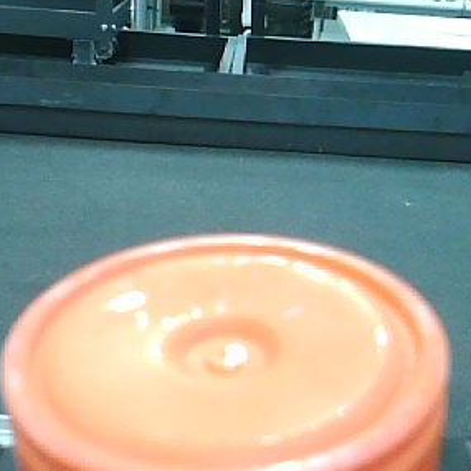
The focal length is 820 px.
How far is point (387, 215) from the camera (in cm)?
95.1
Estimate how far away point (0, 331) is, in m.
0.674
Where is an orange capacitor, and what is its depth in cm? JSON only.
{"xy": [227, 402], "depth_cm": 7.7}
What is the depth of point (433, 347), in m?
0.083
